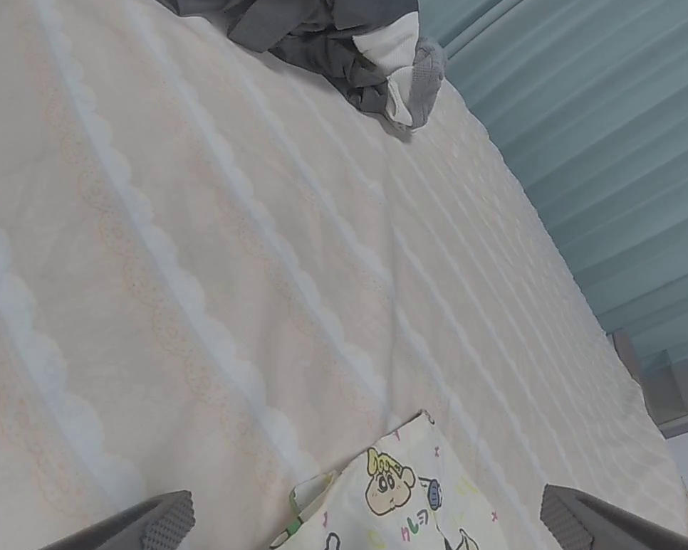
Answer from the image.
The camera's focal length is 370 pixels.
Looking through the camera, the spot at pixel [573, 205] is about 126.5 cm away.
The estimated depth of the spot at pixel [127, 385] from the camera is 14.2 cm.
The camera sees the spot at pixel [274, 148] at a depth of 29.4 cm.
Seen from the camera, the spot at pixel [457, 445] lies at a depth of 26.6 cm.
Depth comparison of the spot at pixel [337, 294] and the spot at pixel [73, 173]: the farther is the spot at pixel [337, 294].
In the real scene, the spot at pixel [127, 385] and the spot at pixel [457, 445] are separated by 24.0 cm, point to point.
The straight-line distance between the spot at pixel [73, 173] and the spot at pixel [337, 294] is 17.8 cm.
